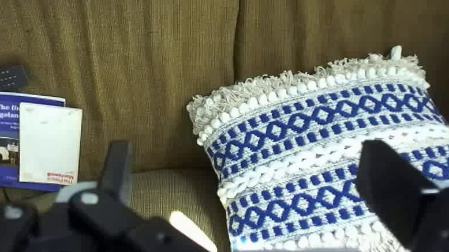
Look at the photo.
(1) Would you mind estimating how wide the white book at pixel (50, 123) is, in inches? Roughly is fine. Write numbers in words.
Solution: Five inches.
